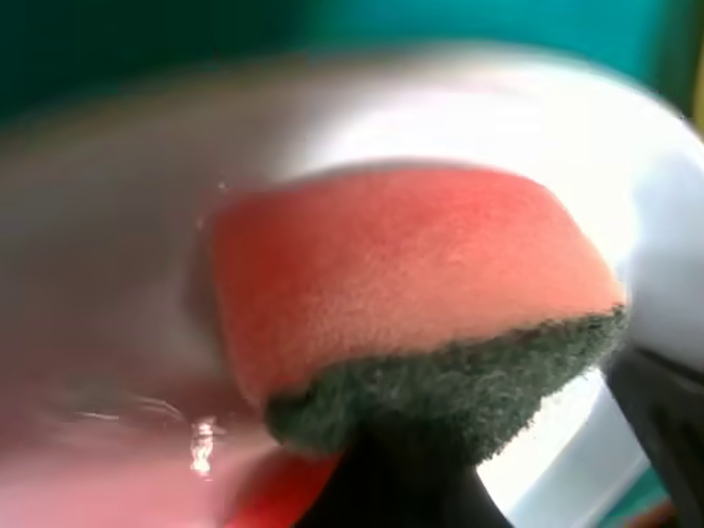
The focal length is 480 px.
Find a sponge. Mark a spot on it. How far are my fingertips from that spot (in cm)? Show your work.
Where the fingertips would meet: at (397, 433), depth: about 9.5 cm
Sponge: at (421, 299), depth: about 6.7 cm
Ahead = object depth - fingertip depth = 6.7 - 9.5 = -2.8 cm
Right of the fingertips: about 0.4 cm
Down from the fingertips: about -2.9 cm
Distance = sqrt(ahead^2 + right^2 + down^2) = sqrt((-2.8)^2 + 0.4^2 + (-2.9)^2) = 4.1 cm
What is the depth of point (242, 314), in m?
0.07
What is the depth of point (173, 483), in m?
0.09
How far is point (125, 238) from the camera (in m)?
0.06
